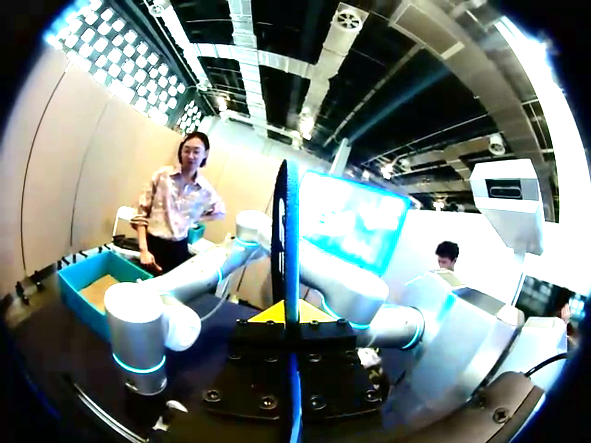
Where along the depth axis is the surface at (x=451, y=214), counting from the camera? Estimated at 2.34 m.
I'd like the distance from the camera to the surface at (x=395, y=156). Around 6.24 m.
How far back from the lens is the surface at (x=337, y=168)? Close to 7.00 m.
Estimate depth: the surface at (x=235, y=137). The camera is 7.74 m from the surface at (x=235, y=137).
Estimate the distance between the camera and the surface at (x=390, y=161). 6.69 m.
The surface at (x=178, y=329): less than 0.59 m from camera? Yes.
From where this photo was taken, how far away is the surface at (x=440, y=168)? Roughly 5.33 m.
